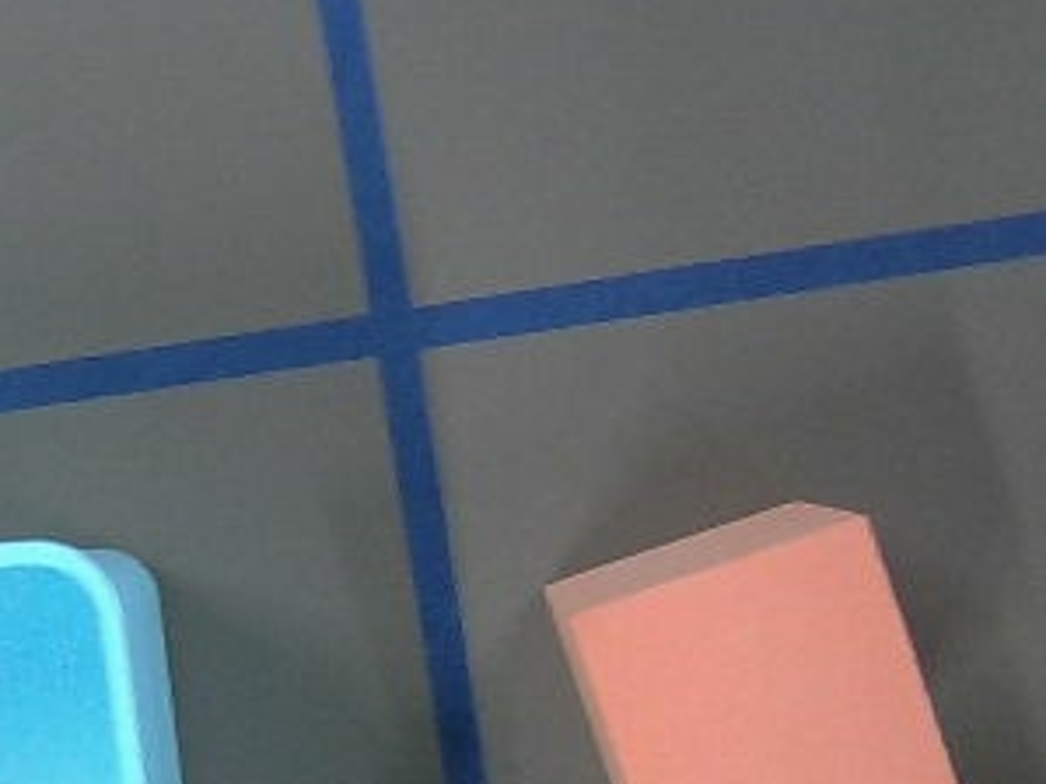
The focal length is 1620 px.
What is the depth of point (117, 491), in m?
0.39
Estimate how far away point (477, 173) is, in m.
0.38
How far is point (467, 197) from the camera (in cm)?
37.7
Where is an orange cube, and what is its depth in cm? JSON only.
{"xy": [743, 666], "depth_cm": 32.4}
